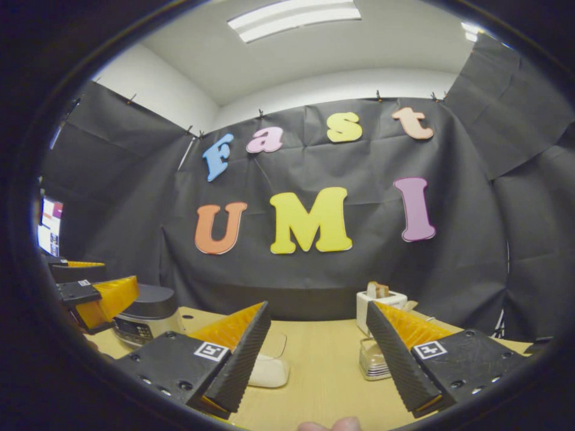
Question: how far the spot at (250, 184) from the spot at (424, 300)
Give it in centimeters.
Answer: 107.5cm

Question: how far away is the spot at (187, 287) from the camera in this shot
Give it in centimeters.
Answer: 95.4cm

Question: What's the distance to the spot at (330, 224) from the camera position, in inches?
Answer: 31.7in

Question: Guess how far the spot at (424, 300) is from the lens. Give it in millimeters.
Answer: 608mm

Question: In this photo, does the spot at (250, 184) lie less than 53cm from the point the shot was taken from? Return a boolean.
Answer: False

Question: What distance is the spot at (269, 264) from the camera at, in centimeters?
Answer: 83.7cm

